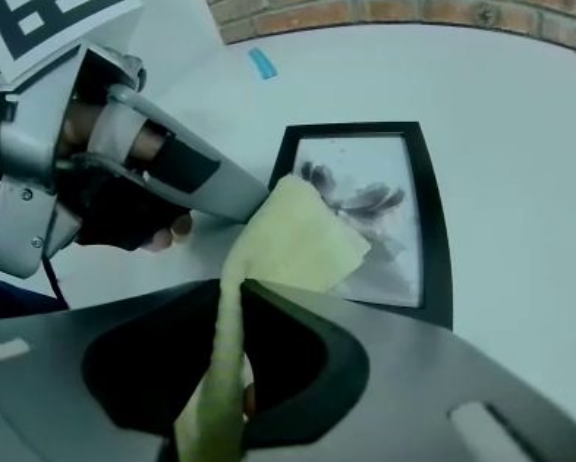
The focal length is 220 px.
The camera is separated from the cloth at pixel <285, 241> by 0.137m.
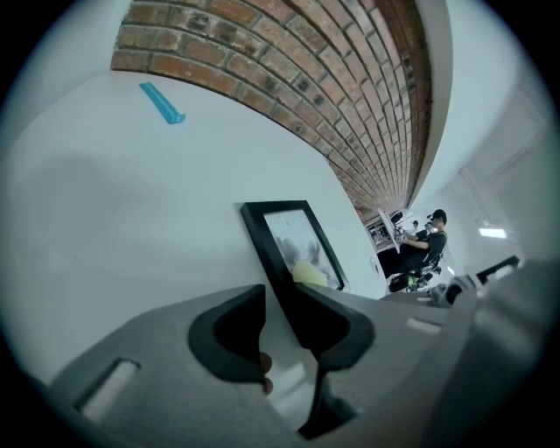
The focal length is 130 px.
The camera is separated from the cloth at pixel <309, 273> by 0.120m.
